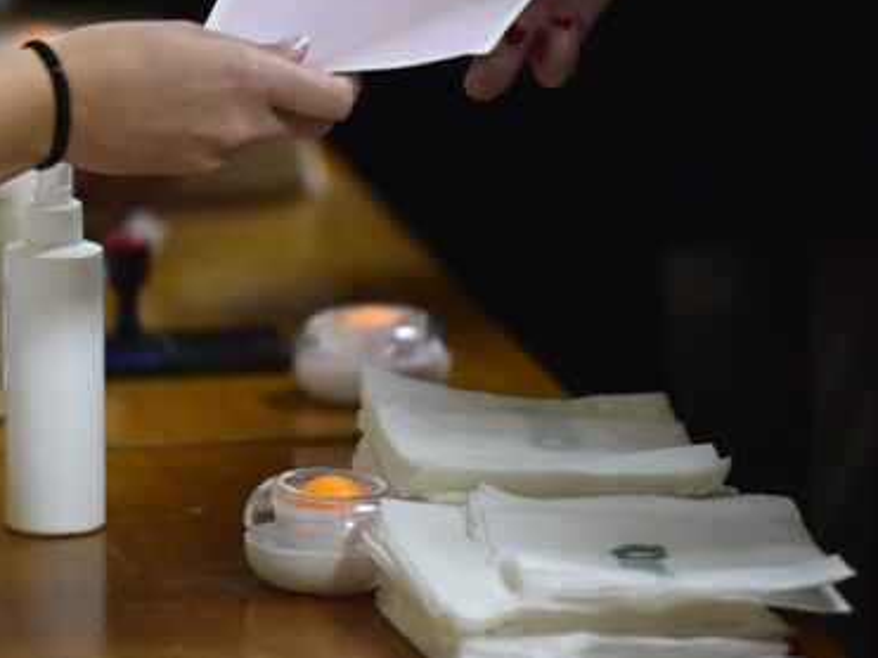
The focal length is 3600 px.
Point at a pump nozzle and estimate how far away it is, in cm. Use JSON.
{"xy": [53, 209], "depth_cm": 175.1}
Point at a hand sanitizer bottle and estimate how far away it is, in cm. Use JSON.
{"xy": [53, 368], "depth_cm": 174.8}
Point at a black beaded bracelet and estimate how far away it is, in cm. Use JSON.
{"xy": [57, 102], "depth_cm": 171.0}
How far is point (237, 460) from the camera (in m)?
1.920
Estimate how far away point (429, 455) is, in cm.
170.6
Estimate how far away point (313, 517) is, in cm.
168.6
